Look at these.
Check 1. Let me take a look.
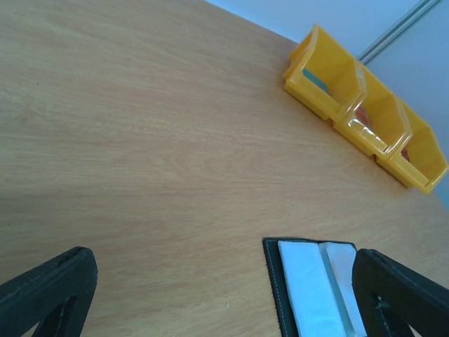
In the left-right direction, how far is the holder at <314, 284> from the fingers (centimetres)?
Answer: Right by 9.3 cm
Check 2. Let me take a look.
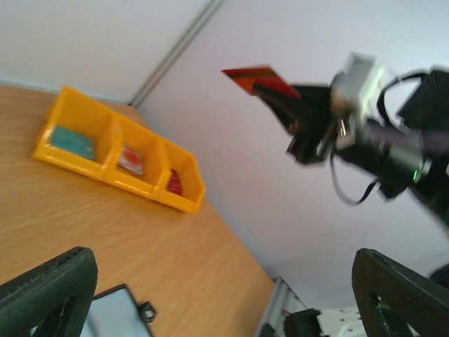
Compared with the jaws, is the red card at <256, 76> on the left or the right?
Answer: Right
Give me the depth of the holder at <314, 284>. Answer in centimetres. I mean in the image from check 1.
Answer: Approximately 28.2 cm
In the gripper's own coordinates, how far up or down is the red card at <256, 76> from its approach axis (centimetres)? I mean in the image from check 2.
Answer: Up by 3.0 cm
